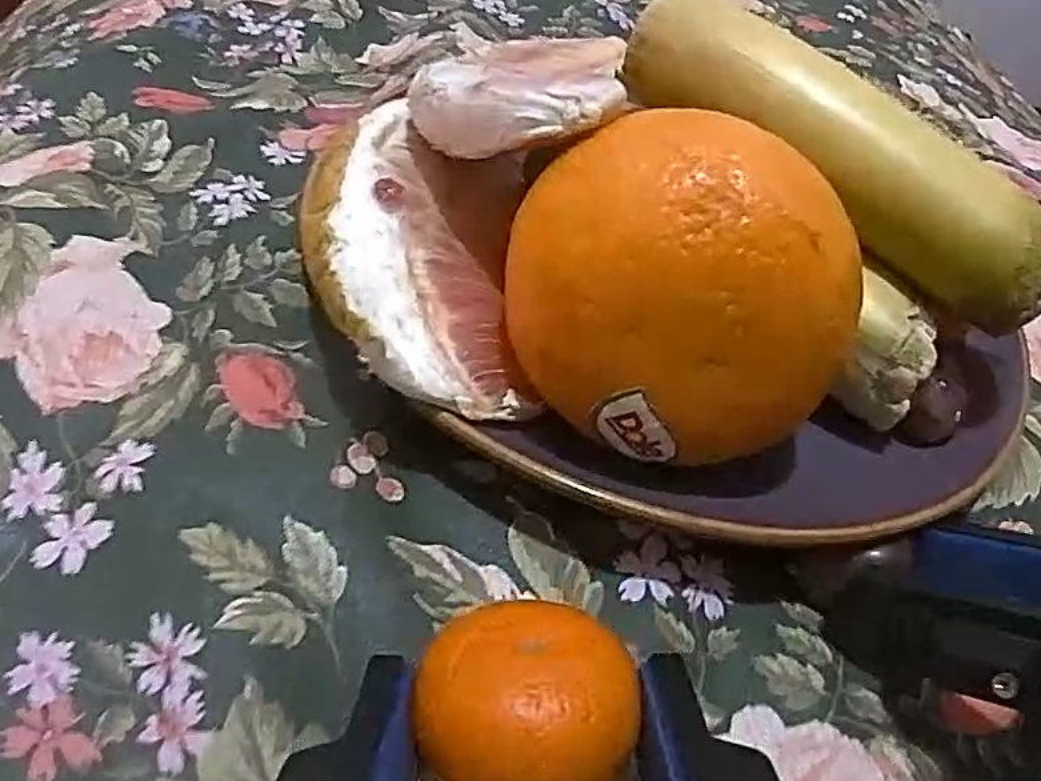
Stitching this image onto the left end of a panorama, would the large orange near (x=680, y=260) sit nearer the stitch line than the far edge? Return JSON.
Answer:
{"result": "yes"}
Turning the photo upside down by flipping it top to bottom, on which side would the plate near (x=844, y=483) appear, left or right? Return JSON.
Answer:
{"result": "right"}
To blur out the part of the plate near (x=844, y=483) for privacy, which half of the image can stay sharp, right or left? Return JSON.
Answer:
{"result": "left"}
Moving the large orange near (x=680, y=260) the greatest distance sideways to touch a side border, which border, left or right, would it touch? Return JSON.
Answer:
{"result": "left"}
